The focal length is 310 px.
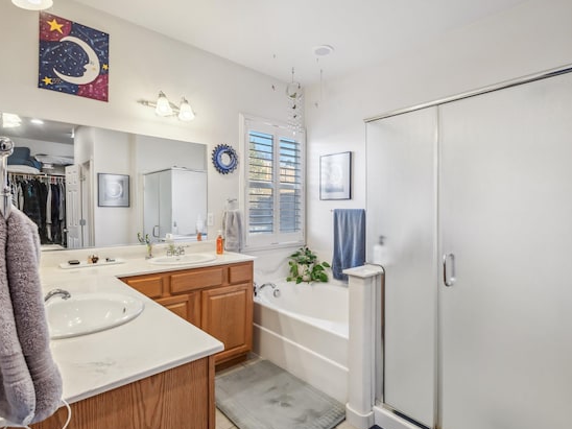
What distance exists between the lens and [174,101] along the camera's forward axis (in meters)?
2.78

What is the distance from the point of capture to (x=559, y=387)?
4.12 ft

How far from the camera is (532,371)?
4.34 ft

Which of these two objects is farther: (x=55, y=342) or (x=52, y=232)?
(x=52, y=232)

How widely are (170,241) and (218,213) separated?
54 cm

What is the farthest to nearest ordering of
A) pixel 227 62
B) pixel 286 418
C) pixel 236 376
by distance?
pixel 227 62 → pixel 236 376 → pixel 286 418

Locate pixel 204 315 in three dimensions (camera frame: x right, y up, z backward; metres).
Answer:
(-0.62, -0.76, -2.35)

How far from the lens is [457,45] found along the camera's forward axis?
8.14ft

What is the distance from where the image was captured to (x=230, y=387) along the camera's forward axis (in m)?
2.24

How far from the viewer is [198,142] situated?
9.59 ft

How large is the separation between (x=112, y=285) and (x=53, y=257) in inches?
36.1

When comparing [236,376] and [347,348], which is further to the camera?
[236,376]

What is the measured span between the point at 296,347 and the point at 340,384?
44cm

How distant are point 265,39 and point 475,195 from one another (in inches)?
85.7

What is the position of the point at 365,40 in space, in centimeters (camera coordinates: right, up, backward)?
(69, 151, -265)

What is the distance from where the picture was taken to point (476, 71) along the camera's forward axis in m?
2.39

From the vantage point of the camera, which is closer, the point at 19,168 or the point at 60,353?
the point at 60,353

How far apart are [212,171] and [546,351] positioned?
2.70m

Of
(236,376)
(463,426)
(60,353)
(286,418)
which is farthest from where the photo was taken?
(236,376)

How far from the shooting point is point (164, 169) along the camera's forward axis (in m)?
2.74

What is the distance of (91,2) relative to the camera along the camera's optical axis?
2294 millimetres

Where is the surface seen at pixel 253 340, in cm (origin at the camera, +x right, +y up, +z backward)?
(-29, -113, -277)

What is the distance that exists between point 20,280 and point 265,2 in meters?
2.39
